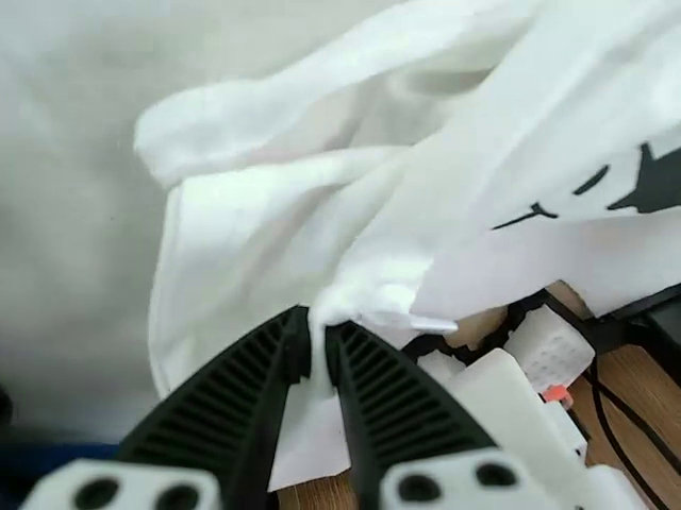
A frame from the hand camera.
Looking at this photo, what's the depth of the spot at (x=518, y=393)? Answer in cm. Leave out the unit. 20.3
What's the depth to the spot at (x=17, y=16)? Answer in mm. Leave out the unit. 91
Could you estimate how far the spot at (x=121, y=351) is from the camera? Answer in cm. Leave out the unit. 15.9
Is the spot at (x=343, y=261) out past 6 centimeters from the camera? yes
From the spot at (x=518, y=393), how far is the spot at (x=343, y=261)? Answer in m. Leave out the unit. 0.111
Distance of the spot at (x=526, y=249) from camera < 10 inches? yes
